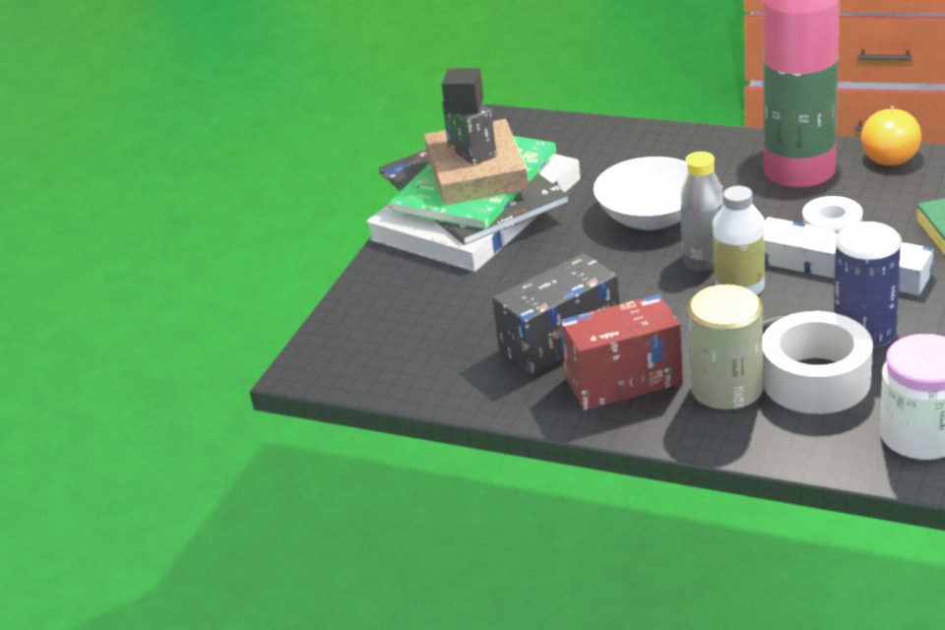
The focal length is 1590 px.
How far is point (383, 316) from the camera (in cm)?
183.0
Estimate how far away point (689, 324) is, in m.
1.594
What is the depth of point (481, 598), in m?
2.549
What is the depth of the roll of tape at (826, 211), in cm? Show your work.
Real span ≈ 6.5 cm
Endpoints: (805, 208), (860, 217)
Span in the image = sqrt((860 - 805)^2 + (217 - 208)^2) = 56 px
Distance from the camera = focal length * real span / span in the image = 1590 * 6.5 / 56 = 184.6 cm
